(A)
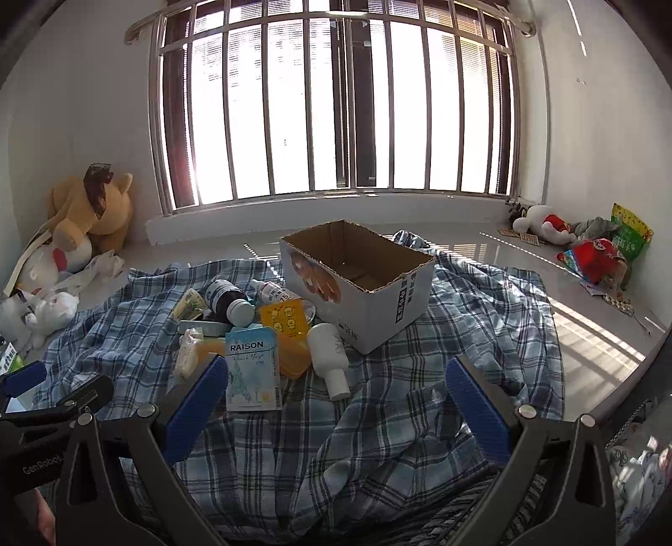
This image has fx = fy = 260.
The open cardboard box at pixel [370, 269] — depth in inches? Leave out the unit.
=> 17.7
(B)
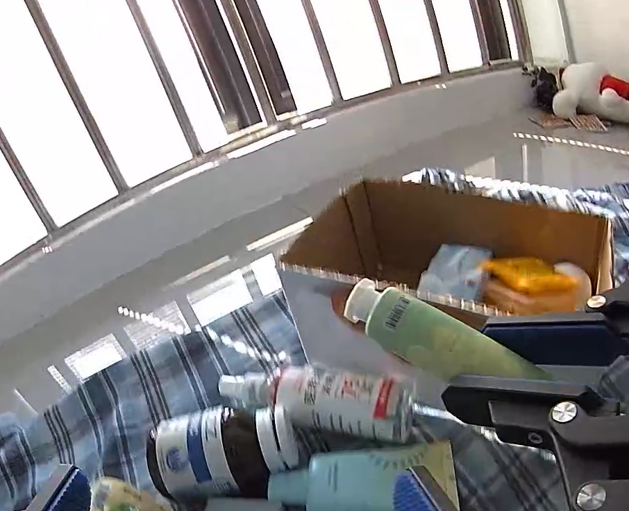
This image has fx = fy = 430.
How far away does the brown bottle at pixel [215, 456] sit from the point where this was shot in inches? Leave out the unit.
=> 8.4
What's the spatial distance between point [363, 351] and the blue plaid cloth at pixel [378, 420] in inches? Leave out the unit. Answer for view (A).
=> 3.7
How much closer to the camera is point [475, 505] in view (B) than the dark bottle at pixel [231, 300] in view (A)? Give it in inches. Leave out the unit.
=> 5.9
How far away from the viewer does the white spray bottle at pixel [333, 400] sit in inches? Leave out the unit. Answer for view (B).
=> 9.7
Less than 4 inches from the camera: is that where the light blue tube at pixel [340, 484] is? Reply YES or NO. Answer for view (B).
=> NO.
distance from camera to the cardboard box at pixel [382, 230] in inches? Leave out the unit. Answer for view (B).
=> 14.8
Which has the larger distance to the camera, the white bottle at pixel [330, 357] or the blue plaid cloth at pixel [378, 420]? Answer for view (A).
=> white bottle
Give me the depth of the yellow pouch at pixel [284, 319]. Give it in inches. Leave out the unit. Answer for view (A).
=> 12.9
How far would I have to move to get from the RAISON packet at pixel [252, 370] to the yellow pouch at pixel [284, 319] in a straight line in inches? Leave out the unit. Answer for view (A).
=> 3.9
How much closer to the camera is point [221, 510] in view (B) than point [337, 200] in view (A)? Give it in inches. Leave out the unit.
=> 19.2
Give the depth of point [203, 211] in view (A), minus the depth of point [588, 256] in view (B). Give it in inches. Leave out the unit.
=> 16.3
